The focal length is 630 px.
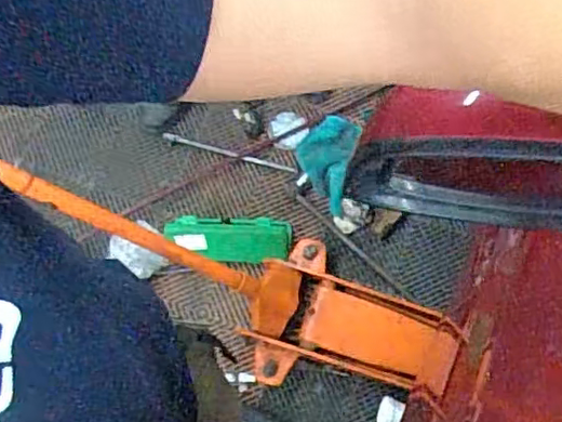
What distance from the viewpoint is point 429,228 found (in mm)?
1491

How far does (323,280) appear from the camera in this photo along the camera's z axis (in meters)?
1.397

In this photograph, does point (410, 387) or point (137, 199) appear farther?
point (137, 199)

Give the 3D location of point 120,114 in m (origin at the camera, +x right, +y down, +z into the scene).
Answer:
(-0.412, -0.251, 1.708)

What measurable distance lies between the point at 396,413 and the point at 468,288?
0.331 metres

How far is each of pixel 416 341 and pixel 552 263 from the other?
0.347 m

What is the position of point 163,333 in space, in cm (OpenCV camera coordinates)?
(-11.1, 11.7, 61.9)

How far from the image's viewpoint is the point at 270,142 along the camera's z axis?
1.663m

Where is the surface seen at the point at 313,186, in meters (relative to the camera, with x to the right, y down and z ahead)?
(0.084, -0.061, 1.597)

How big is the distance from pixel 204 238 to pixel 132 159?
13.80 inches

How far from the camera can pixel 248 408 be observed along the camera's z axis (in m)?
1.463

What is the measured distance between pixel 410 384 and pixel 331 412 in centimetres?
19.6

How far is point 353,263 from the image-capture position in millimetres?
1558

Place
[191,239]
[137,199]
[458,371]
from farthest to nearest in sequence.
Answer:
[137,199] > [191,239] > [458,371]

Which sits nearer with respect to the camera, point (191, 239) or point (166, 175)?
point (191, 239)

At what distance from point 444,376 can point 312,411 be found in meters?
0.314

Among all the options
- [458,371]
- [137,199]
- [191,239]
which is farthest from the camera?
[137,199]

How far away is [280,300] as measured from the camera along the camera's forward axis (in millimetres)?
1394

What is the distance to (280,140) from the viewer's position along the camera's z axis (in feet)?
5.433

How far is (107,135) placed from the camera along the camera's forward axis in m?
1.701

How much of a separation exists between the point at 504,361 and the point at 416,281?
281mm

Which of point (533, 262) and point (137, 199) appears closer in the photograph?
point (533, 262)

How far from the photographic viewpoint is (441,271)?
4.845 feet
